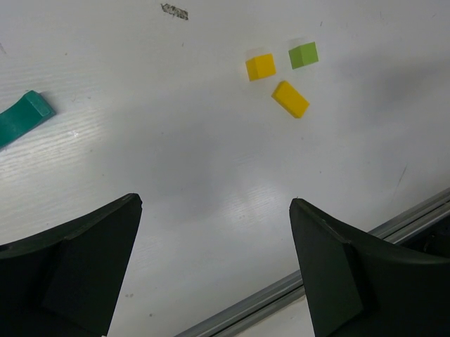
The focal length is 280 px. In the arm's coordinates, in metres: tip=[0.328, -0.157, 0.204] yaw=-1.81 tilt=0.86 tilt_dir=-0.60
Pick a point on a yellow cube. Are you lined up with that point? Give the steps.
Yellow cube: pixel (288, 97)
Where the gripper would land if lowered vertically: (158, 170)
Offset right in the image ≈ 0.169 m
Offset up in the image ≈ 0.093 m
Image right, in the arm's axes = (cos(yaw), sin(yaw)) = (cos(-1.81), sin(-1.81)) = (-0.237, -0.972)
Image up, in the arm's axes = (-sin(yaw), cos(yaw)) = (0.972, -0.237)
Move = offset right × image right + offset up × image up = 0.169 × (-0.237, -0.972) + 0.093 × (0.972, -0.237) = (0.050, -0.186) m
New position = tip + move = (0.328, -0.157) + (0.050, -0.186) = (0.378, -0.343) m
Length of the move = √(0.050² + (-0.186)²) = 0.193 m
Lined up (within 0.02 m)? 0.193 ≥ 0.02, so no
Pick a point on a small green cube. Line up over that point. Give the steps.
Small green cube: pixel (304, 55)
Where the gripper would land if lowered vertically: (158, 170)
Offset right in the image ≈ 0.180 m
Offset up in the image ≈ 0.145 m
Image right, in the arm's axes = (cos(yaw), sin(yaw)) = (cos(-1.81), sin(-1.81)) = (-0.237, -0.972)
Image up, in the arm's axes = (-sin(yaw), cos(yaw)) = (0.972, -0.237)
Move = offset right × image right + offset up × image up = 0.180 × (-0.237, -0.972) + 0.145 × (0.972, -0.237) = (0.098, -0.209) m
New position = tip + move = (0.328, -0.157) + (0.098, -0.209) = (0.426, -0.366) m
Length of the move = √(0.098² + (-0.209)²) = 0.231 m
Already lined up (within 0.02 m)? 0.231 ≥ 0.02, so no
